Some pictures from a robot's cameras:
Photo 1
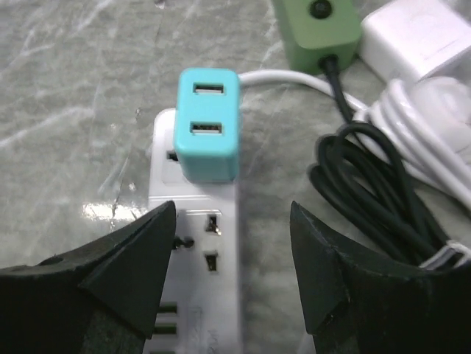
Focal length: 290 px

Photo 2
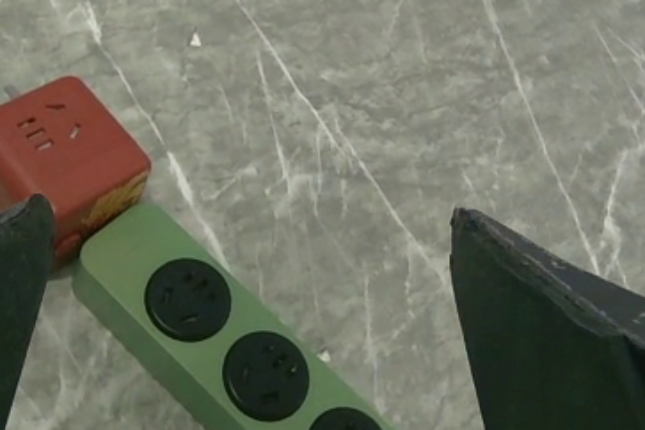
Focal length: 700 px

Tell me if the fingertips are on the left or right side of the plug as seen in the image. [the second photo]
right
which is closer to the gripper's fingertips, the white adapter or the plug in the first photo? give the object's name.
the plug
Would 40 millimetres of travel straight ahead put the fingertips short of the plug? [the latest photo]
yes
